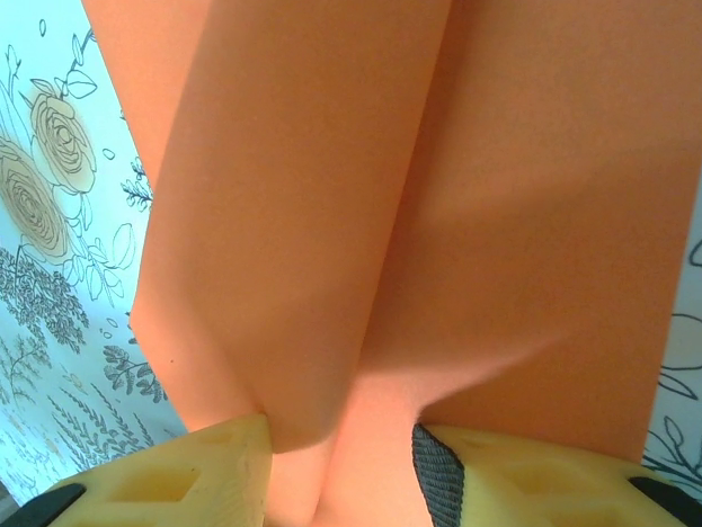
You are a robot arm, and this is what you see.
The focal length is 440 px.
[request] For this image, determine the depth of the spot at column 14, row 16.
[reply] 10.2 centimetres
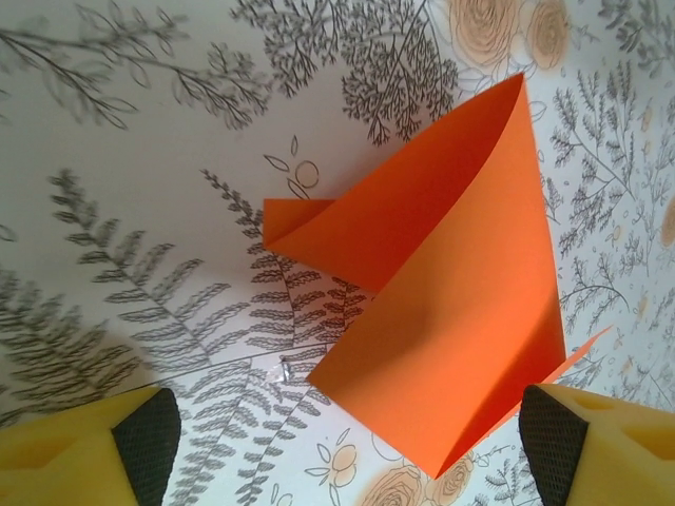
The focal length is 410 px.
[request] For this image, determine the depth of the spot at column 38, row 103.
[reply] 7.6 centimetres
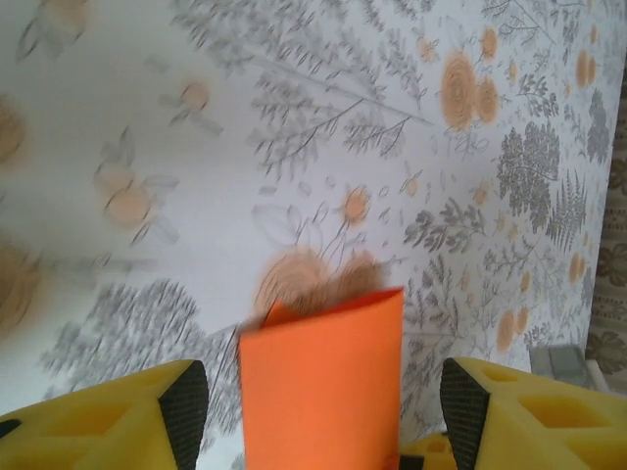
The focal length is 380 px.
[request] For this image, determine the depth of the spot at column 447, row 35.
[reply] 22.6 centimetres
